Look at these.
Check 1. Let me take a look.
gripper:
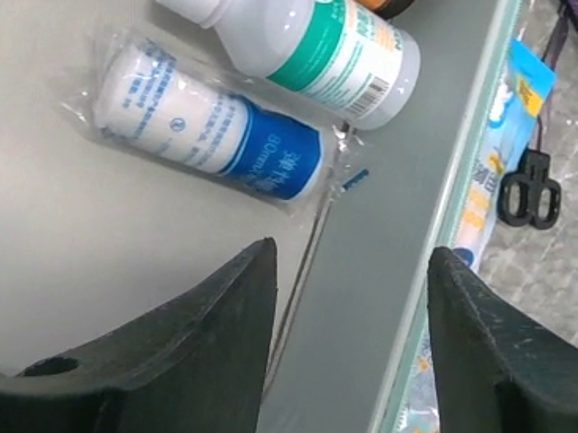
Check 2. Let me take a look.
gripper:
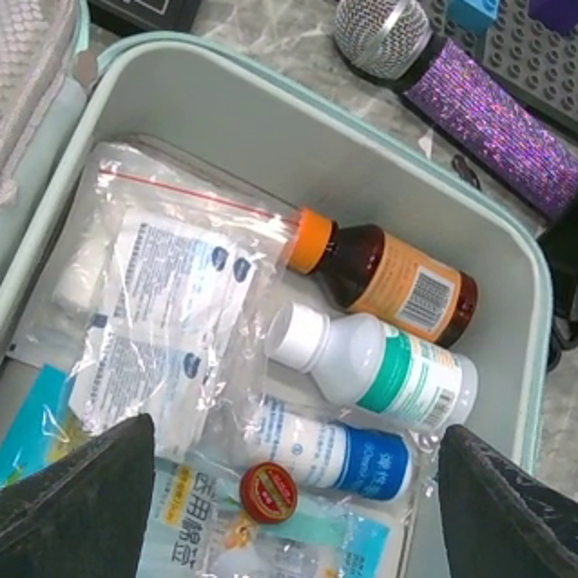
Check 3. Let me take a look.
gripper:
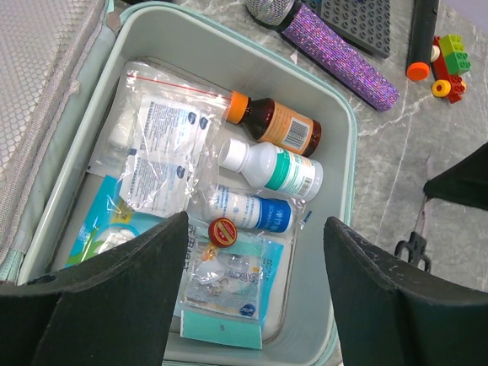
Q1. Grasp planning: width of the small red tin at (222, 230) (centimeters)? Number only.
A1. 2.6

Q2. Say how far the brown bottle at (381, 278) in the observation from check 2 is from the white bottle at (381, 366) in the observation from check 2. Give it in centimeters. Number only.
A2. 4.5

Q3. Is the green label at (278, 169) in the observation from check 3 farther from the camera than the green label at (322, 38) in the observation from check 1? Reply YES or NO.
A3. YES

